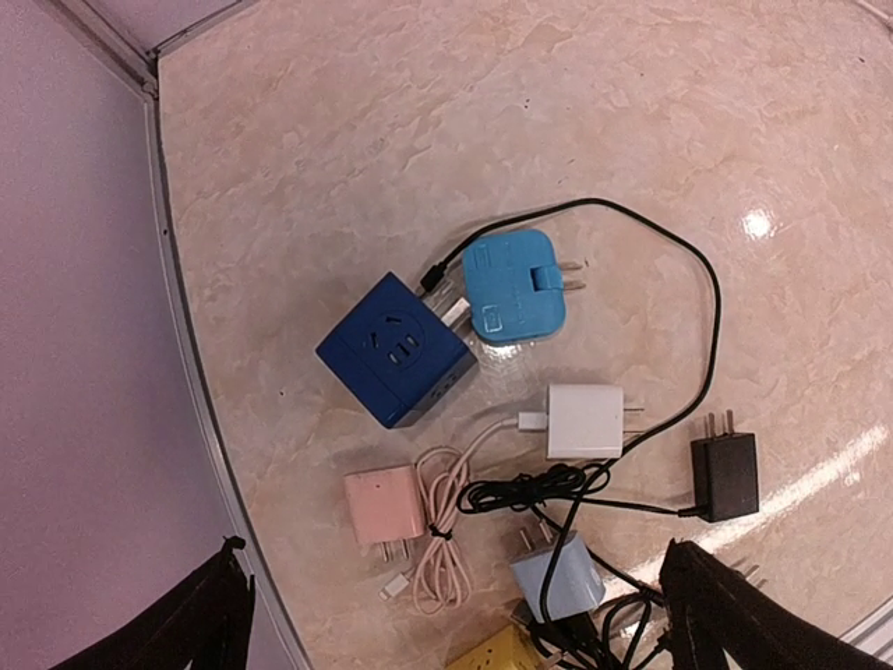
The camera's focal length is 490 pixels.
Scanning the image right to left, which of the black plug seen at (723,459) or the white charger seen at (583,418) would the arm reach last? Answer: the white charger
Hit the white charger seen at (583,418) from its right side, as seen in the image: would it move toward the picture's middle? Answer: yes
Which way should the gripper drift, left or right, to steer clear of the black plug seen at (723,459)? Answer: left
